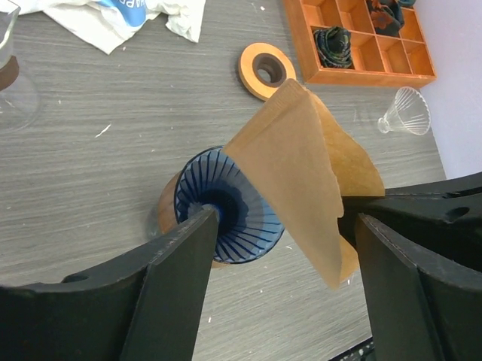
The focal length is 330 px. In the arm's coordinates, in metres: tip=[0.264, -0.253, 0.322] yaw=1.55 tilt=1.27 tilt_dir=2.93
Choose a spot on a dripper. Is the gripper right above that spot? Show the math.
Dripper: pixel (233, 214)
Where the gripper would land: (156, 270)
Offset right in the image ≈ 0.039 m
Offset up in the image ≈ 0.044 m
Image right, in the arm's axes = (cos(yaw), sin(yaw)) = (cos(1.55), sin(1.55)) = (0.021, 1.000)
Image up, in the arm's axes = (-sin(yaw), cos(yaw)) = (-1.000, 0.021)
Move = offset right × image right + offset up × image up = 0.039 × (0.021, 1.000) + 0.044 × (-1.000, 0.021) = (-0.043, 0.040) m
New position = tip + move = (0.264, -0.253) + (-0.043, 0.040) = (0.221, -0.213) m
Length of the move = √((-0.043)² + 0.040²) = 0.059 m
Lined up (within 0.02 m)? 0.059 ≥ 0.02, so no
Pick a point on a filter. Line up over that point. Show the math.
Filter: pixel (294, 162)
Where the gripper would land: (156, 270)
Offset right in the image ≈ -0.003 m
Offset up in the image ≈ 0.024 m
Image right, in the arm's axes = (cos(yaw), sin(yaw)) = (cos(1.55), sin(1.55)) = (0.021, 1.000)
Image up, in the arm's axes = (-sin(yaw), cos(yaw)) = (-1.000, 0.021)
Move = offset right × image right + offset up × image up = -0.003 × (0.021, 1.000) + 0.024 × (-1.000, 0.021) = (-0.024, -0.002) m
New position = tip + move = (0.264, -0.253) + (-0.024, -0.002) = (0.240, -0.255) m
Length of the move = √((-0.024)² + (-0.002)²) = 0.024 m
Lined up already (within 0.02 m)? 0.024 ≥ 0.02, so no
